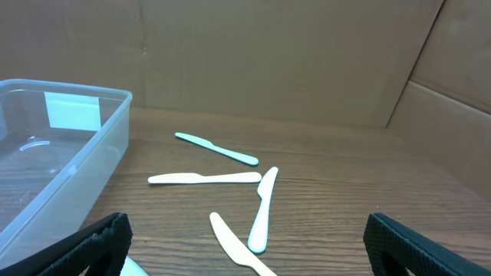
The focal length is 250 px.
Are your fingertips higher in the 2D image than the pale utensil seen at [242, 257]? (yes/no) yes
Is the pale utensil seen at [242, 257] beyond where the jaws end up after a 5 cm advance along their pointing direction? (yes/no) yes
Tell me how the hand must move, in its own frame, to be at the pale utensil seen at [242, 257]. 0.1 cm left, then 16.9 cm down, then 12.7 cm forward
